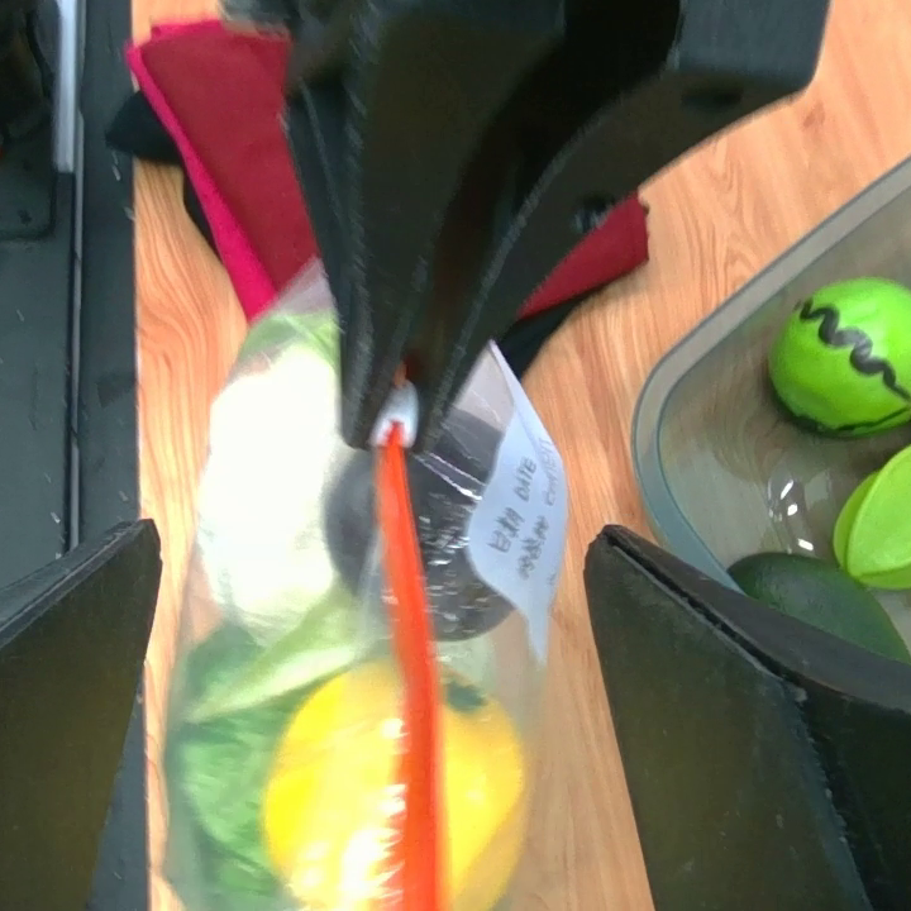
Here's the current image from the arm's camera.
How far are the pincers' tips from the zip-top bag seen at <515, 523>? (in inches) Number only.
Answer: 2.7
